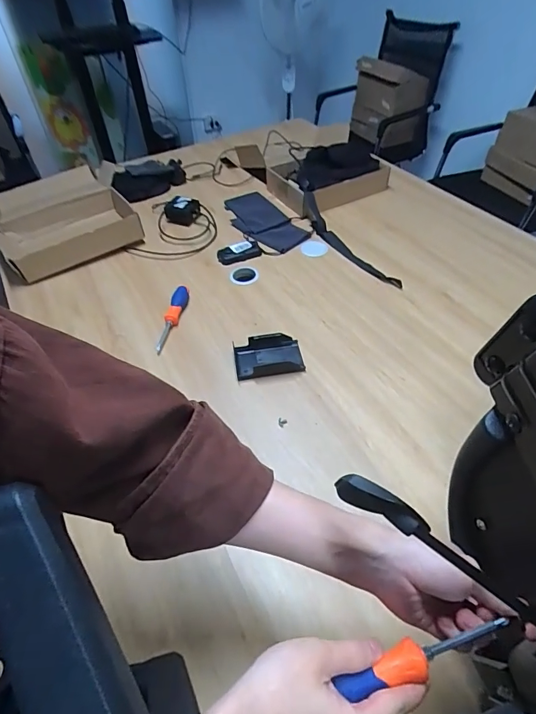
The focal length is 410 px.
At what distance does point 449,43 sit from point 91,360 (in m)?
2.676

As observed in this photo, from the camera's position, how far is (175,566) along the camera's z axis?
0.548 metres

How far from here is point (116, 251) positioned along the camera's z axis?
1.060 m

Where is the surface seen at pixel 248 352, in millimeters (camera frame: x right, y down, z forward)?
(-39, -9, 804)

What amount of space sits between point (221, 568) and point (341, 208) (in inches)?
40.13

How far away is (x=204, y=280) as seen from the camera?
995 mm

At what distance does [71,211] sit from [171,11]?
1734 mm

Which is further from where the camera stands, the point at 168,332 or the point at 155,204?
the point at 155,204

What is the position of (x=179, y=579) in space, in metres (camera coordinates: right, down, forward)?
(-0.117, 0.294, 0.541)

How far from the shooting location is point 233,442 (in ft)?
1.203

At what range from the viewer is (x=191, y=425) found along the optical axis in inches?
13.44

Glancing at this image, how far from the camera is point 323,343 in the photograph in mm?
836

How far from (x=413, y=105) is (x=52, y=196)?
1975 mm

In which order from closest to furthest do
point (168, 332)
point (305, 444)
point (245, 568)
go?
point (245, 568) → point (305, 444) → point (168, 332)

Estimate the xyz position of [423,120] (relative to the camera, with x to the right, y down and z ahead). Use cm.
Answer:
(86.8, -132.1, 226.1)

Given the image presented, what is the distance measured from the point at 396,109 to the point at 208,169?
142.0cm

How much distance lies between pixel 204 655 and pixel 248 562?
0.112m

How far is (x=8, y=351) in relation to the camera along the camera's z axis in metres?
0.245

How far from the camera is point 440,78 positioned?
2.222 meters

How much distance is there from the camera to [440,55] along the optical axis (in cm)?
216.9

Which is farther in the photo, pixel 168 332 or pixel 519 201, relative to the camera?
pixel 519 201

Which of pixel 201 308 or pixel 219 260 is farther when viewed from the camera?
pixel 219 260

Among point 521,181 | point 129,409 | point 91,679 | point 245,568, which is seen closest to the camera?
point 91,679
